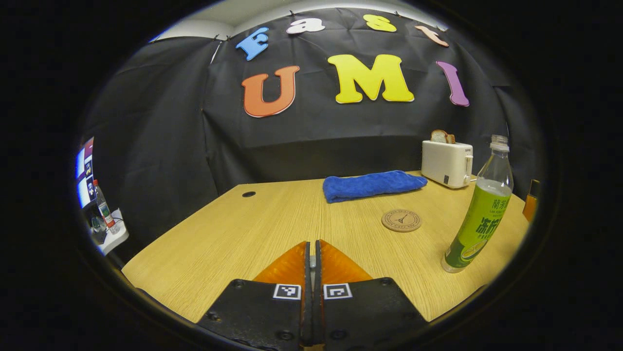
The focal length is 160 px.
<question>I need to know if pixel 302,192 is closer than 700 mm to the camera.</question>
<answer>Yep.</answer>
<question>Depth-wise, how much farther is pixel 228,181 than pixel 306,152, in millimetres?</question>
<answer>About 149 mm further away.</answer>
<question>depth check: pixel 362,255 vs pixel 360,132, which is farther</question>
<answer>Pixel 360,132 lies farther out.</answer>
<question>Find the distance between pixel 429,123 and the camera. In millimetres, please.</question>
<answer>It's roughly 481 mm from the lens.</answer>
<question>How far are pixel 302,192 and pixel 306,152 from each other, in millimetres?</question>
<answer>Roughly 207 mm in a straight line.</answer>
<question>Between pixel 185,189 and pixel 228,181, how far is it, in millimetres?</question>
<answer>Best guess: 261 mm.</answer>
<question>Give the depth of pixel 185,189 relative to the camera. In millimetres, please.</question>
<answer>It's roughly 614 mm from the lens.</answer>
